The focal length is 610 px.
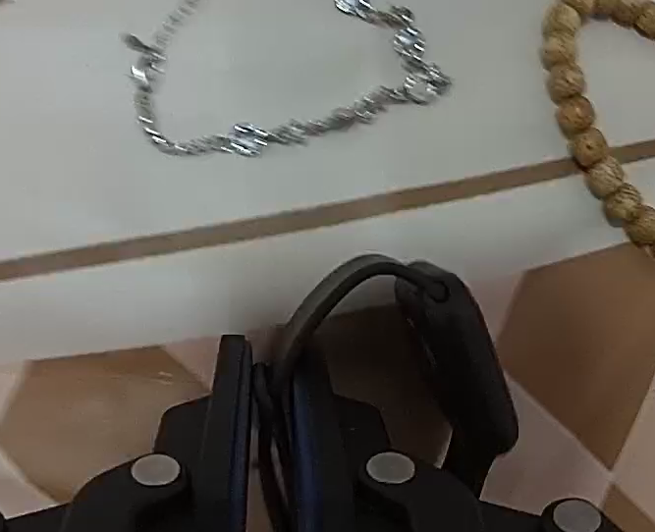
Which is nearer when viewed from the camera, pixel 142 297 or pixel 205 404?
pixel 205 404

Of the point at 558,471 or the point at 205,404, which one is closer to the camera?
the point at 205,404

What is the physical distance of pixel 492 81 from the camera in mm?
144

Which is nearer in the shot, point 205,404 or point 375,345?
point 205,404

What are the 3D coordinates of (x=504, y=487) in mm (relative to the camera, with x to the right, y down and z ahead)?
(44, 55, 138)

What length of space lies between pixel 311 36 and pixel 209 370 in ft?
0.274

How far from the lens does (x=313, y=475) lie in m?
0.083

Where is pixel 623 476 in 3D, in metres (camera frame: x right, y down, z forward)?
(0.079, 0.058, 0.140)

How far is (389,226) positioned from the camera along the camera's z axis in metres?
0.139

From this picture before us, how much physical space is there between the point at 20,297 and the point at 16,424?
0.031 meters

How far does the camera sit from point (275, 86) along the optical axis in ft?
0.456

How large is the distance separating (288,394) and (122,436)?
0.046 m

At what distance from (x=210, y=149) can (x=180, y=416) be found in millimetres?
66

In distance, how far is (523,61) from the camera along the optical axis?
5.70 inches

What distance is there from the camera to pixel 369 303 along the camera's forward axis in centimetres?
13.8

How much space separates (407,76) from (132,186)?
7.2 centimetres

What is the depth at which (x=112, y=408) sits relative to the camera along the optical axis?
0.131 metres

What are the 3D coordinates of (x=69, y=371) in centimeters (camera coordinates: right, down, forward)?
(-6.0, 2.6, 13.1)

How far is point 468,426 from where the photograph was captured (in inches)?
4.67

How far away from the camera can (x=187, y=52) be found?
0.453 ft

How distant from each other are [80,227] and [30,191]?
0.053 feet
